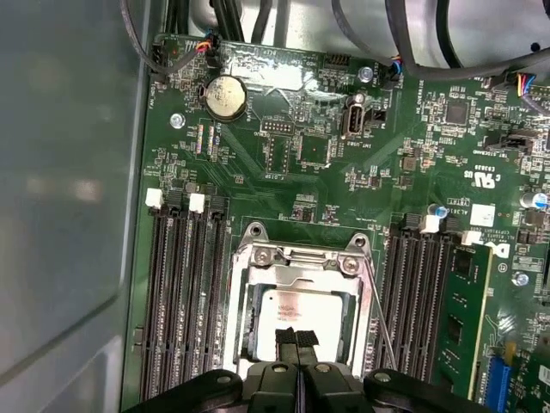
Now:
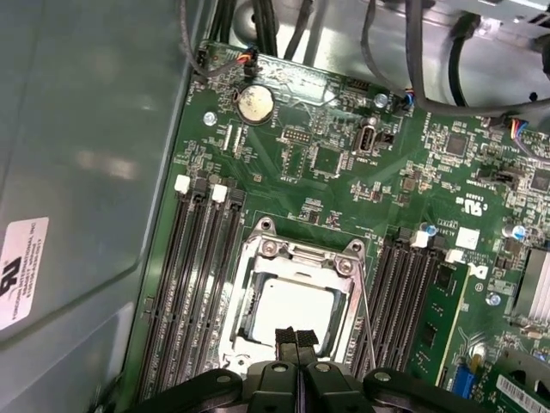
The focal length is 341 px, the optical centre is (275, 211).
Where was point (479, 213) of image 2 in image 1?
[491, 186]
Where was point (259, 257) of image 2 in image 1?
[252, 268]
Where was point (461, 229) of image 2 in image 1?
[475, 206]
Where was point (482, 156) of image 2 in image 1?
[487, 121]
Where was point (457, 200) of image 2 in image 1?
[466, 174]
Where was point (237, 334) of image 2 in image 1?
[240, 355]
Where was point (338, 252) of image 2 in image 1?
[340, 250]
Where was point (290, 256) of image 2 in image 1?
[288, 262]
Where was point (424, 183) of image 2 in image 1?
[426, 160]
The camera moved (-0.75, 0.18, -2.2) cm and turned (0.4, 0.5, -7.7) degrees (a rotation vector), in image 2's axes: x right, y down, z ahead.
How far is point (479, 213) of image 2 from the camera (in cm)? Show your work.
In image 1: (491, 186)
Lens distortion: small
Corrected for the turn = (491, 186) rotated by (-0.4, -0.5, 7.7) degrees = (488, 217)
Shift in x = 488 - 479 = 9 px, too small to triangulate
Depth by eye: about 20.7 cm
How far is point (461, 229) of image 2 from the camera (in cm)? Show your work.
In image 1: (475, 206)
Lens distortion: small
Corrected for the turn = (475, 206) rotated by (-0.4, -0.5, 7.7) degrees = (470, 235)
Shift in x = 470 - 461 = 9 px, too small to triangulate
Depth by eye: about 20.7 cm
